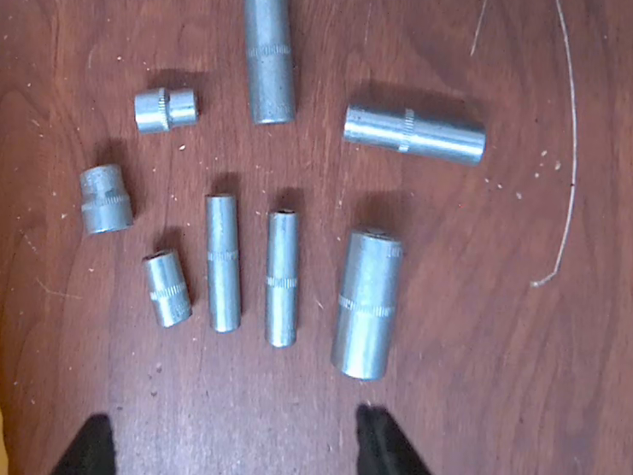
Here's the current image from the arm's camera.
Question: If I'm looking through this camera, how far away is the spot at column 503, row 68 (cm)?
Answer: Approximately 20.8 cm.

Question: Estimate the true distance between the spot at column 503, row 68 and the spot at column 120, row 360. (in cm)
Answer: Roughly 17.7 cm.

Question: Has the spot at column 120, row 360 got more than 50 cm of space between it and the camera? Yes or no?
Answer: No

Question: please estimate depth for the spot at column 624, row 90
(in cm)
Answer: Its depth is about 20.8 cm.

